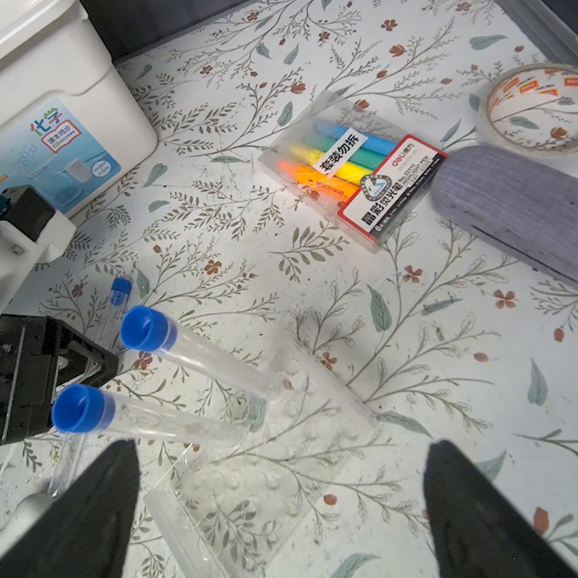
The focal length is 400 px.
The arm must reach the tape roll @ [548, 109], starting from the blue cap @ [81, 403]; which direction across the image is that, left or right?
right
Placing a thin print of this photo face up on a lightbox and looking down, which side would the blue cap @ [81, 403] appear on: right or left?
left
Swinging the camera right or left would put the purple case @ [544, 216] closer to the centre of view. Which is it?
right
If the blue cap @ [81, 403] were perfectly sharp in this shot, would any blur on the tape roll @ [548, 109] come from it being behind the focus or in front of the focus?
behind the focus
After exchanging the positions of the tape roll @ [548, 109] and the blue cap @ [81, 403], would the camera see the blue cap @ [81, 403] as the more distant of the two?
yes
